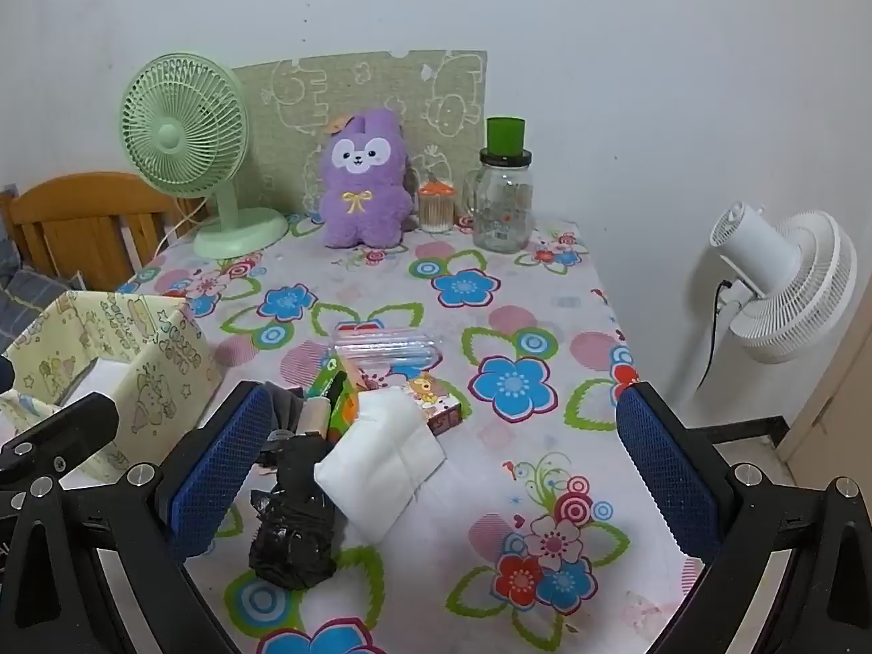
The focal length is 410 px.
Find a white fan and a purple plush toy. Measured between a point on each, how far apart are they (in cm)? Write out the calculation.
White fan: at (795, 269), depth ≈ 48.5 cm
Purple plush toy: at (367, 203), depth ≈ 57.8 cm
Difference in the image plane ≈ 68.2 cm
Depth difference = 57.8 − 48.5 = 9.3 cm
Straight-line distance = √(difference in the image plane² + depth difference²) = √(68.2² + 9.3²) = 68.8 cm
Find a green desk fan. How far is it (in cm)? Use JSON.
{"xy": [185, 130], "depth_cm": 44.3}
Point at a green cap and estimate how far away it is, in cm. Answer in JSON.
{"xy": [505, 133], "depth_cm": 51.6}
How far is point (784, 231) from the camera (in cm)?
55.5
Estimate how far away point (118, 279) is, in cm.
82.4
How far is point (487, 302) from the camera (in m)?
0.479
